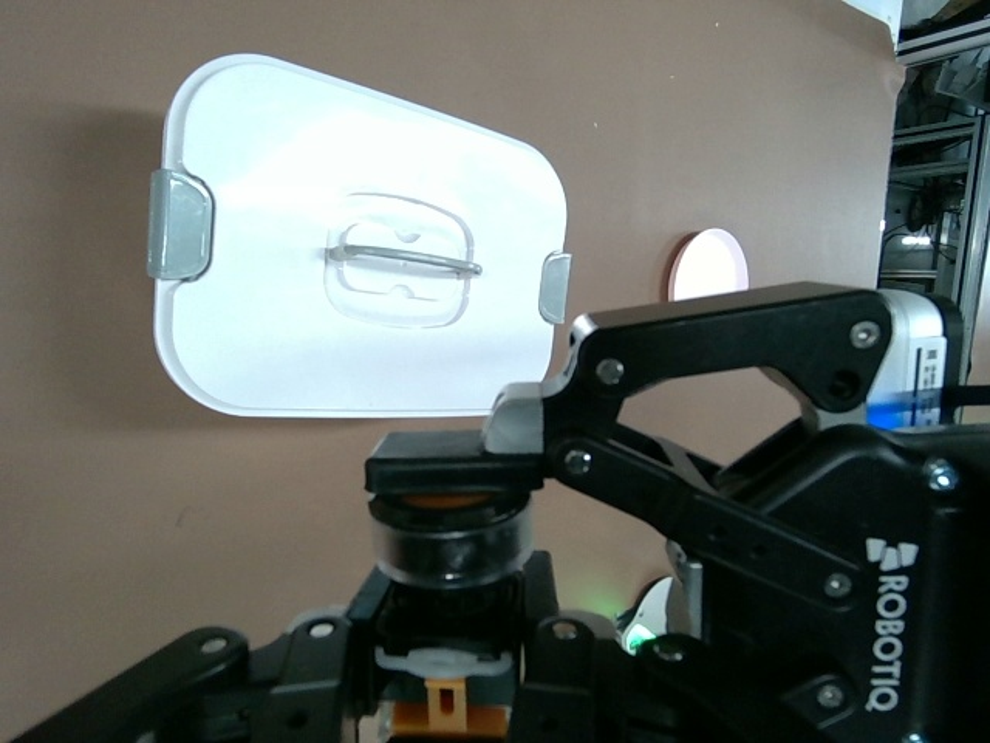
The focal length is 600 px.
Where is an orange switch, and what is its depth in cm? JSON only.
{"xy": [450, 545], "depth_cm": 11.6}
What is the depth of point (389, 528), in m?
0.119
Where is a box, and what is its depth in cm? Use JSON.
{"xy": [262, 332], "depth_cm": 40.1}
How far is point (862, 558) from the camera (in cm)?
12.5
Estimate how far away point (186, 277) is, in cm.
36.9
